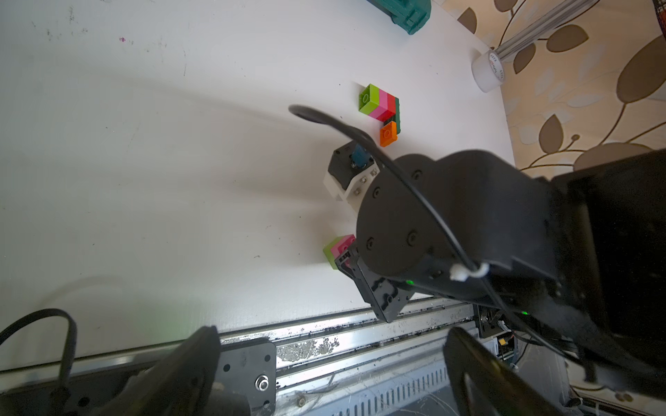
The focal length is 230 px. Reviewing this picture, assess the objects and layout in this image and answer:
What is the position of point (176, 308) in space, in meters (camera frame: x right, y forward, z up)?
(-0.150, 0.224, -0.092)

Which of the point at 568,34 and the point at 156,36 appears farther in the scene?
the point at 568,34

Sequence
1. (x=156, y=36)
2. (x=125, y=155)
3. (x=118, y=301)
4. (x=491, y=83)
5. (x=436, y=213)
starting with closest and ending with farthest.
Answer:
(x=436, y=213) < (x=118, y=301) < (x=125, y=155) < (x=156, y=36) < (x=491, y=83)

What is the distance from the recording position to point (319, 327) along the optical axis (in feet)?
0.960

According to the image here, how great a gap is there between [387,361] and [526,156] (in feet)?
2.546

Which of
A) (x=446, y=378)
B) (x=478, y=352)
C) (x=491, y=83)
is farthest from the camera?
(x=491, y=83)

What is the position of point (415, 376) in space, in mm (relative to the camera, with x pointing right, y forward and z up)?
(129, 352, -241)

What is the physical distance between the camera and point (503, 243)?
9.4cm

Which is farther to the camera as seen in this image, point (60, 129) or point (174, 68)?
point (174, 68)

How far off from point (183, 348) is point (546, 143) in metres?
0.973

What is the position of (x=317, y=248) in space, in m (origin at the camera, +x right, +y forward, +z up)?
(-0.018, 0.313, -0.052)

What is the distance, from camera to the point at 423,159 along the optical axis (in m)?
0.118

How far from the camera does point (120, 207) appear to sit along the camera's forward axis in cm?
21.7

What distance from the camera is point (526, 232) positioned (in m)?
0.099

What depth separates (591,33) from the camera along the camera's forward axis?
2.088 feet

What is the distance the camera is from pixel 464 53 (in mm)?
663

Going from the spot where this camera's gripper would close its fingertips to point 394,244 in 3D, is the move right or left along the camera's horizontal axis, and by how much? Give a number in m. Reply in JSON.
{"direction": "right", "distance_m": 0.034}

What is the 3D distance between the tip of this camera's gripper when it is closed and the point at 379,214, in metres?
0.068

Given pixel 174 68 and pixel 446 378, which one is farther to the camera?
pixel 446 378

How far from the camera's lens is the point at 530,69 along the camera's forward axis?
0.747 meters

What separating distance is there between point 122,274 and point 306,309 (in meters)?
0.189

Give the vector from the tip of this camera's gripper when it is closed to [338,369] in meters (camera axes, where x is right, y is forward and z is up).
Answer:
(0.009, 0.198, -0.142)

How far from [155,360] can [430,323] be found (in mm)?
381

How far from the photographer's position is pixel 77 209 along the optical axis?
0.661ft

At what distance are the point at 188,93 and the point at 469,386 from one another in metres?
0.334

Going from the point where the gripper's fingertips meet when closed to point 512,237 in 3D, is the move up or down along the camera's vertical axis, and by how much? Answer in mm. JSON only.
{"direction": "up", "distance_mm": 39}

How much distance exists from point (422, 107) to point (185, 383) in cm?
55.3
